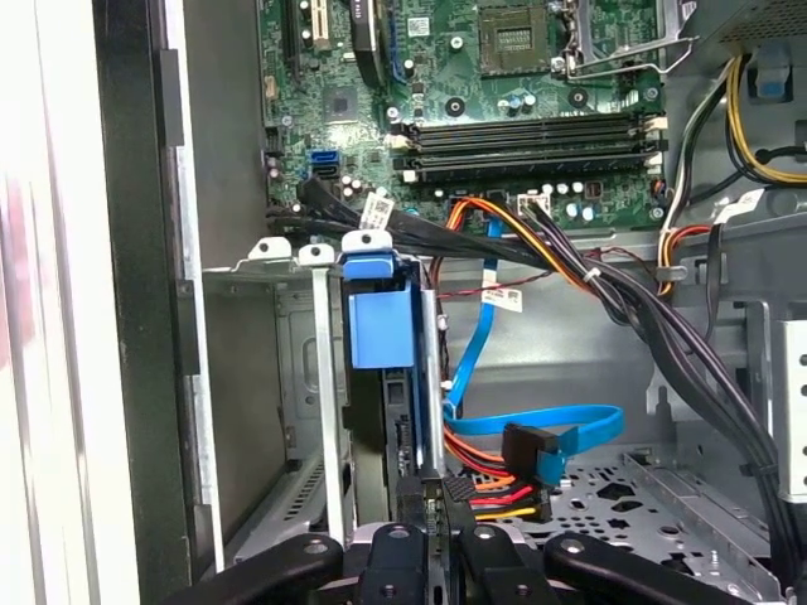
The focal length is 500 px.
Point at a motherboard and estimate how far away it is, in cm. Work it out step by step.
Location: (426, 103)
Opposite edges: (265, 114), (662, 114)
Apparent size = 662 - 265 = 397 px
Physical size ≈ 24.1 cm
Distance = focal length × physical size / apparent size = 500 × 24.1 / 397 = 30.4 cm
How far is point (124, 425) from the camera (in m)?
0.163
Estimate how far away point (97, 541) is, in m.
0.350
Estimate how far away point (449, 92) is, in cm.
30.8
